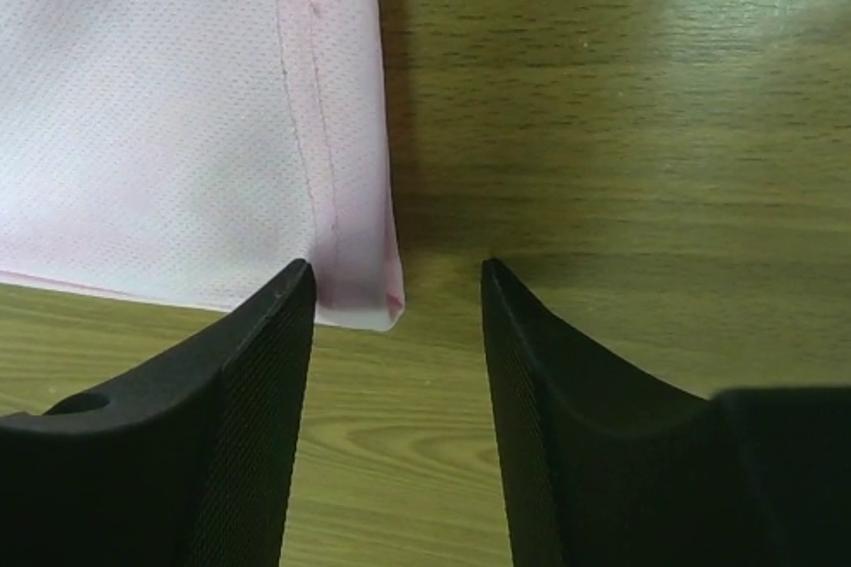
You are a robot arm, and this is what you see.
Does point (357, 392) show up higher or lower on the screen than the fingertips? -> lower
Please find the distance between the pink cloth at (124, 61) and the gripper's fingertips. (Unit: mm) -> 71
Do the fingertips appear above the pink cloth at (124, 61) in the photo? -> no
